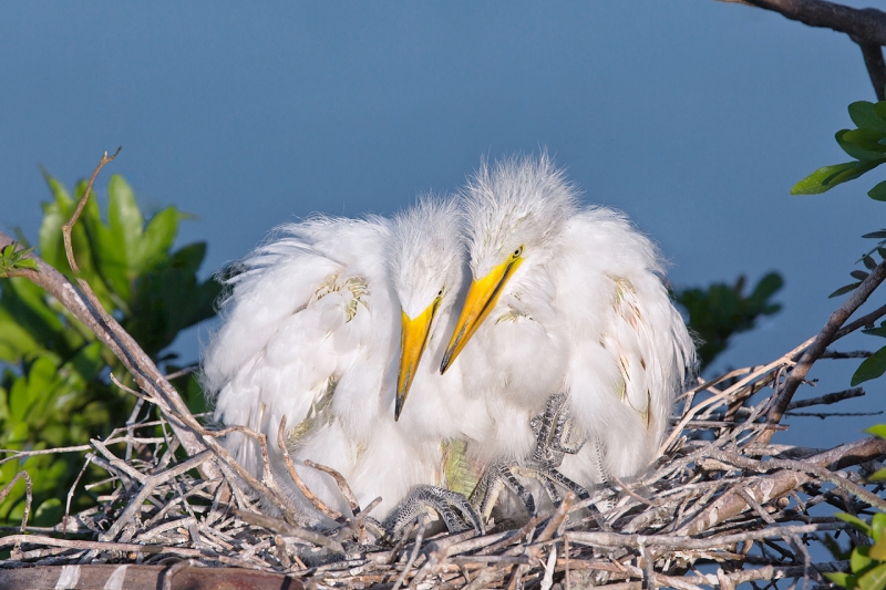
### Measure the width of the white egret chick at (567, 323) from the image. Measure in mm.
Something like 137 millimeters.

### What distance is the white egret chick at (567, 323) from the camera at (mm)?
Maybe 725 millimeters.

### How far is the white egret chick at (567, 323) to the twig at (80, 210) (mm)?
275 millimeters or so.

